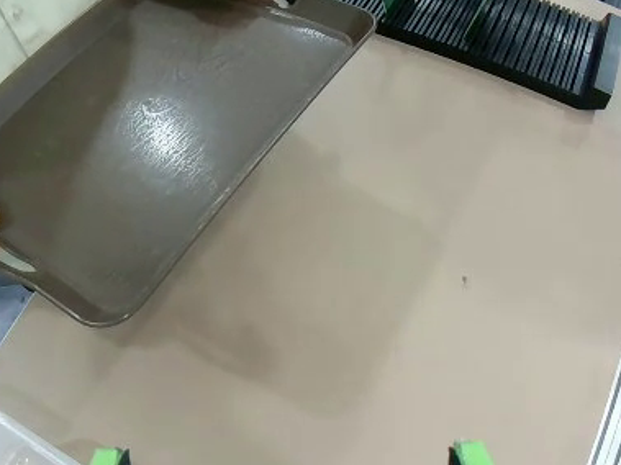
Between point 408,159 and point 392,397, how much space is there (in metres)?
0.273

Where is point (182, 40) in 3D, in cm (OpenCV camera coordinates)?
(-12.9, -19.9, 57.9)

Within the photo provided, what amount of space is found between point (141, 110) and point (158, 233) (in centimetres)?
13.9

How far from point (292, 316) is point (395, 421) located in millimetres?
143

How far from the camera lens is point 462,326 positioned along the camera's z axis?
566mm

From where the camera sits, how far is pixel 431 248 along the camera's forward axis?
0.610 meters

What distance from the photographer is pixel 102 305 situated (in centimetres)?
42.9

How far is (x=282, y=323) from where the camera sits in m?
0.572

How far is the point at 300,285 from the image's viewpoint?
1.942ft

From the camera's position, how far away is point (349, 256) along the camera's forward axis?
0.608 metres

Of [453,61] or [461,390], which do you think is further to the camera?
[453,61]

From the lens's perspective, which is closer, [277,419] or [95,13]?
[277,419]

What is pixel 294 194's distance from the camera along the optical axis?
0.647 meters

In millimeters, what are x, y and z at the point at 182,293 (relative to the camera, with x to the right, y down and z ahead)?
(-130, 62, 590)

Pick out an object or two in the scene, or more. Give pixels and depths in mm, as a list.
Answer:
- empty dark brown tray (145, 121): 523 mm

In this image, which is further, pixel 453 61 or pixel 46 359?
pixel 453 61

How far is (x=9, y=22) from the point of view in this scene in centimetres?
53.8

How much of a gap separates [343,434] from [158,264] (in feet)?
0.751
